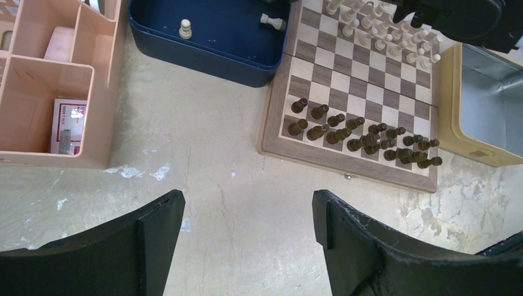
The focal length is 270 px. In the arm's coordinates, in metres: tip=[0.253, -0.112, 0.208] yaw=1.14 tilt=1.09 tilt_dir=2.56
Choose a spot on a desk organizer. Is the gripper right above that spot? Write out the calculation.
Desk organizer: at (39, 79)
Spot straight below the gripper: (213, 206)
Error right in the image ≈ -0.181 m
Error up in the image ≈ 0.115 m
Image right, in the arm's axes = (cos(yaw), sin(yaw)) = (cos(1.14), sin(1.14)) = (0.418, 0.909)
Image up, in the arm's axes = (-sin(yaw), cos(yaw)) = (-0.909, 0.418)
Move = error right · image right + error up · image up = -0.181 · (0.418, 0.909) + 0.115 · (-0.909, 0.418) = (-0.180, -0.116) m
New position = tip + move = (0.253, -0.112) + (-0.180, -0.116) = (0.073, -0.228) m
Distance to move = √((-0.180)² + (-0.116)²) = 0.214 m
Lined up (within 0.02 m)? 0.214 ≥ 0.02, so no
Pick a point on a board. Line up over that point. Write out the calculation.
Board: at (337, 72)
Spot straight below the gripper: (213, 206)
Error right in the image ≈ 0.168 m
Error up in the image ≈ 0.196 m
Image right, in the arm's axes = (cos(yaw), sin(yaw)) = (cos(1.14), sin(1.14)) = (0.418, 0.909)
Image up, in the arm's axes = (-sin(yaw), cos(yaw)) = (-0.909, 0.418)
Move = error right · image right + error up · image up = 0.168 · (0.418, 0.909) + 0.196 · (-0.909, 0.418) = (-0.108, 0.235) m
New position = tip + move = (0.253, -0.112) + (-0.108, 0.235) = (0.145, 0.123) m
Distance to move = √((-0.108)² + 0.235²) = 0.259 m
Lined up to begin with (within 0.02 m)? 0.259 ≥ 0.02, so no
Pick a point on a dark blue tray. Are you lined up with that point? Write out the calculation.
Dark blue tray: at (227, 18)
Spot straight below the gripper: (213, 206)
Error right in the image ≈ 0.005 m
Error up in the image ≈ 0.265 m
Image right, in the arm's axes = (cos(yaw), sin(yaw)) = (cos(1.14), sin(1.14)) = (0.418, 0.909)
Image up, in the arm's axes = (-sin(yaw), cos(yaw)) = (-0.909, 0.418)
Move = error right · image right + error up · image up = 0.005 · (0.418, 0.909) + 0.265 · (-0.909, 0.418) = (-0.239, 0.115) m
New position = tip + move = (0.253, -0.112) + (-0.239, 0.115) = (0.014, 0.003) m
Distance to move = √((-0.239)² + 0.115²) = 0.265 m
Lined up (within 0.02 m)? 0.265 ≥ 0.02, so no
